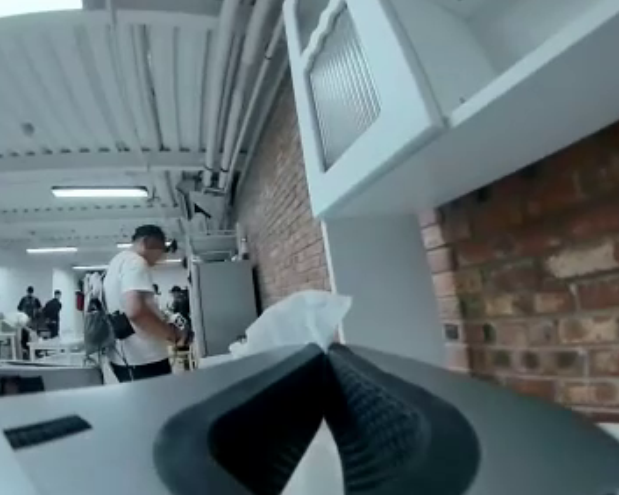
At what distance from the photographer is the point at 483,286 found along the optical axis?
486mm

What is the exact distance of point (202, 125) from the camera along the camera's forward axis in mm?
2398

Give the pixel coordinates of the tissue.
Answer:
(298, 316)

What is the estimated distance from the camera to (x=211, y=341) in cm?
215.8

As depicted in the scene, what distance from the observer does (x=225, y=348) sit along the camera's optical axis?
218.7 centimetres

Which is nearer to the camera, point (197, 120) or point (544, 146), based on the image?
point (544, 146)

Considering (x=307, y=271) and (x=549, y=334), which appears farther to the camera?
(x=307, y=271)

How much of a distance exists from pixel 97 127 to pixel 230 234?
72.29 inches

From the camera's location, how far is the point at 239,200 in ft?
10.658

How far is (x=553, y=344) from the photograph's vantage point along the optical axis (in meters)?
0.352

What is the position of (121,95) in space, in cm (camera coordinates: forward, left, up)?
(175.8, 160.3, 122.2)

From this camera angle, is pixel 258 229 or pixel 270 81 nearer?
pixel 270 81

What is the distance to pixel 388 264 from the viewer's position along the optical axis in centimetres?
49.8

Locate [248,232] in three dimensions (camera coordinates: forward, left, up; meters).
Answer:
(2.829, 0.663, 0.154)

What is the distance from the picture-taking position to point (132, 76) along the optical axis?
161.3 cm

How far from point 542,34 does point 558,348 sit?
1.712ft

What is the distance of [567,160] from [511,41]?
0.220m

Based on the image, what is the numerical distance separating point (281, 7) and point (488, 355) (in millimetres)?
1710
